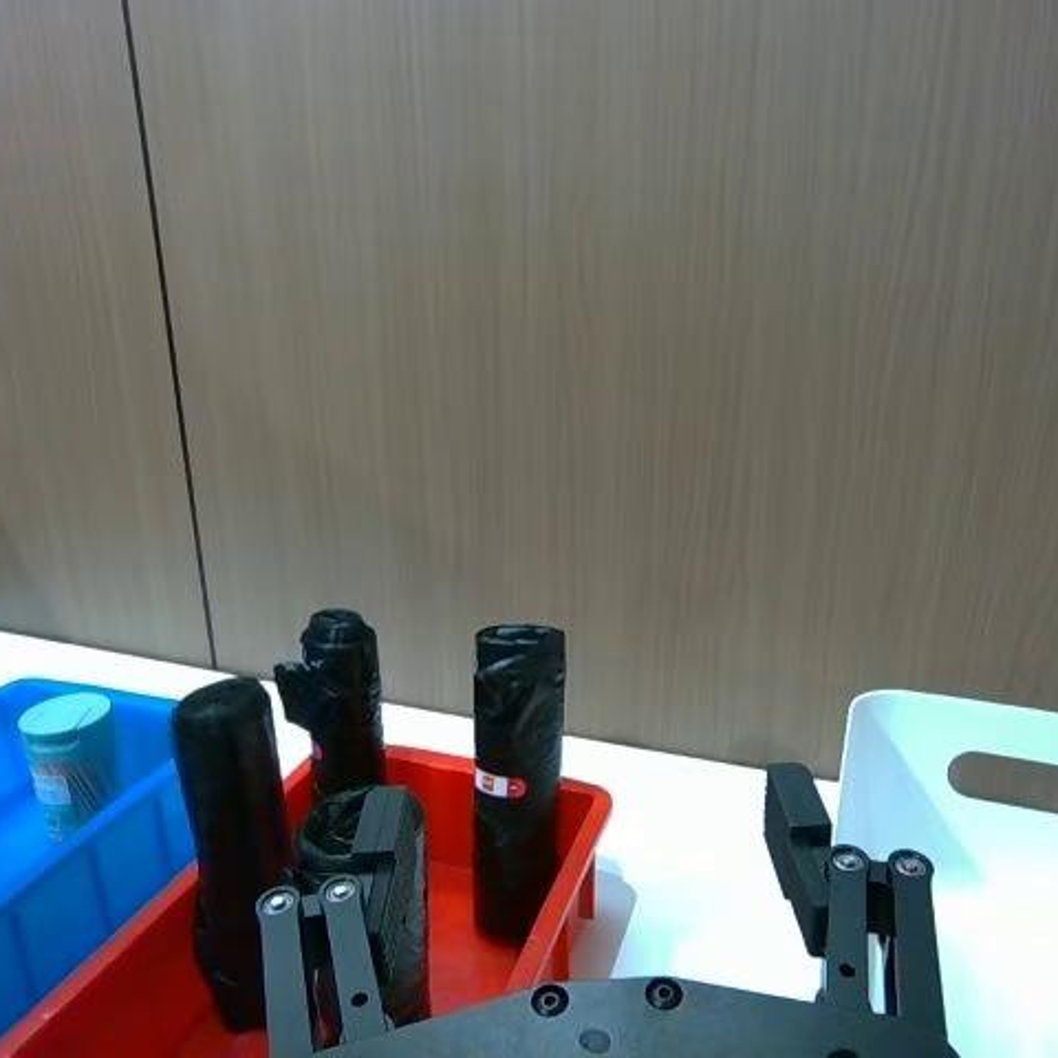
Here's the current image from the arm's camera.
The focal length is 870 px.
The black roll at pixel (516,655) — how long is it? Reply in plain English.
The length of the black roll at pixel (516,655) is about 16.3cm.
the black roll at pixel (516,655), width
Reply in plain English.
Side to side, the width of the black roll at pixel (516,655) is about 4.0cm.
